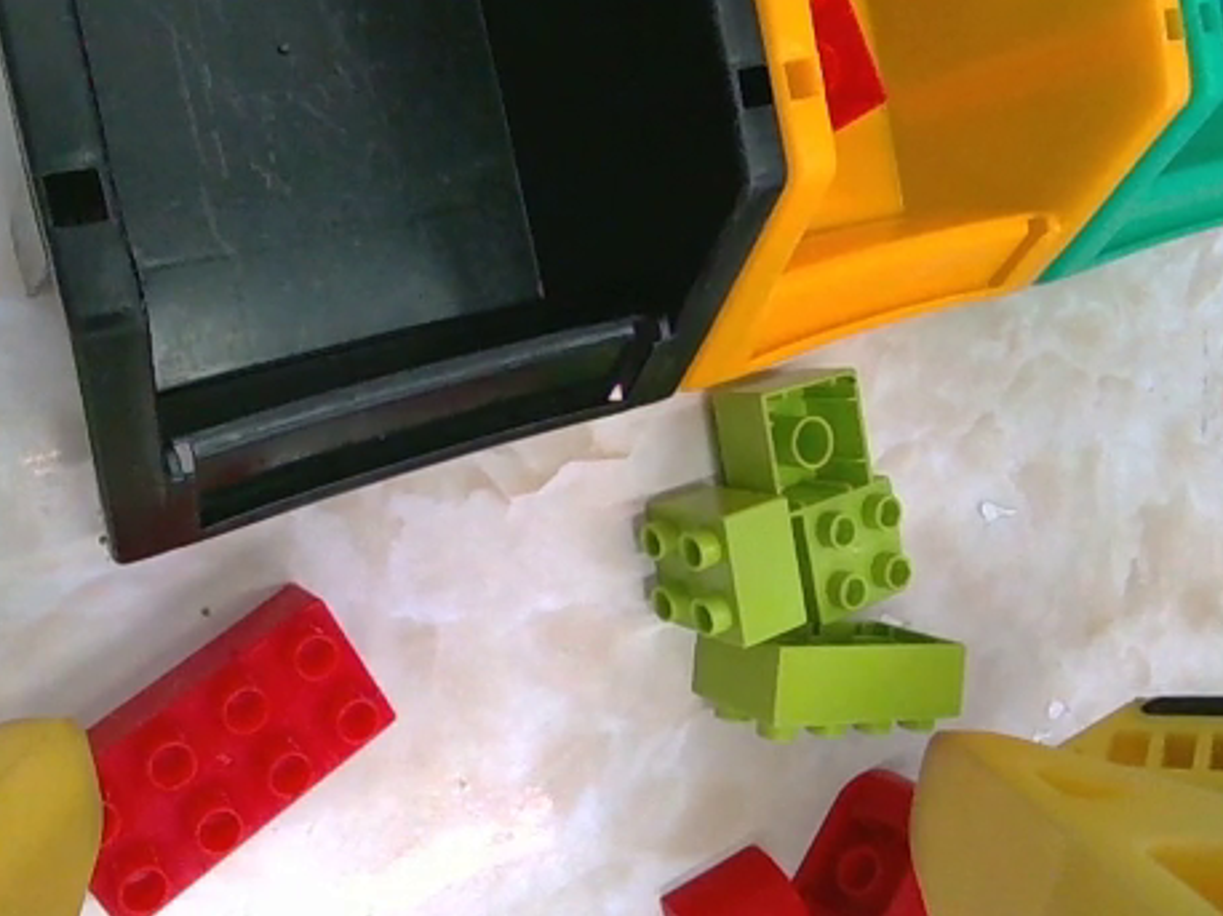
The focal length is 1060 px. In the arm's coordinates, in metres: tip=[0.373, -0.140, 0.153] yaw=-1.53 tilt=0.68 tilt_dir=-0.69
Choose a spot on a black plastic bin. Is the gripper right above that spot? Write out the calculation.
Black plastic bin: pixel (388, 78)
Spot straight below the gripper: (187, 584)
Error right in the image ≈ 0.040 m
Error up in the image ≈ 0.109 m
Image right, in the arm's axes = (cos(yaw), sin(yaw)) = (cos(-1.53), sin(-1.53)) = (0.041, -0.999)
Image up, in the arm's axes = (-sin(yaw), cos(yaw)) = (0.999, 0.041)
Move = error right × image right + error up × image up = 0.040 × (0.041, -0.999) + 0.109 × (0.999, 0.041) = (0.111, -0.035) m
Goal = tip + move = (0.373, -0.140) + (0.111, -0.035) = (0.484, -0.175) m
Length of the move = √(0.111² + (-0.035)²) = 0.116 m
Lined up (within 0.02 m)? 0.116 ≥ 0.02, so no
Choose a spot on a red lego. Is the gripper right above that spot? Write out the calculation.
Red lego: pixel (276, 701)
Spot straight below the gripper: (187, 584)
Error right in the image ≈ 0.014 m
Error up in the image ≈ -0.022 m
Image right, in the arm's axes = (cos(yaw), sin(yaw)) = (cos(-1.53), sin(-1.53)) = (0.041, -0.999)
Image up, in the arm's axes = (-sin(yaw), cos(yaw)) = (0.999, 0.041)
Move = error right × image right + error up × image up = 0.014 × (0.041, -0.999) + (-0.022) × (0.999, 0.041) = (-0.021, -0.015) m
Goal = tip + move = (0.373, -0.140) + (-0.021, -0.015) = (0.352, -0.155) m
Length of the move = √((-0.021)² + (-0.015)²) = 0.026 m
Lined up (within 0.02 m)? 0.026 ≥ 0.02, so no
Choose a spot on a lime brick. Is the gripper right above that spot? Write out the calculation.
Lime brick: pixel (719, 546)
Spot straight below the gripper: (187, 584)
Error right in the image ≈ 0.113 m
Error up in the image ≈ 0.005 m
Image right, in the arm's axes = (cos(yaw), sin(yaw)) = (cos(-1.53), sin(-1.53)) = (0.041, -0.999)
Image up, in the arm's axes = (-sin(yaw), cos(yaw)) = (0.999, 0.041)
Move = error right × image right + error up × image up = 0.113 × (0.041, -0.999) + 0.005 × (0.999, 0.041) = (0.010, -0.113) m
Goal = tip + move = (0.373, -0.140) + (0.010, -0.113) = (0.383, -0.253) m
Length of the move = √(0.010² + (-0.113)²) = 0.113 m
Lined up (within 0.02 m)? 0.113 ≥ 0.02, so no
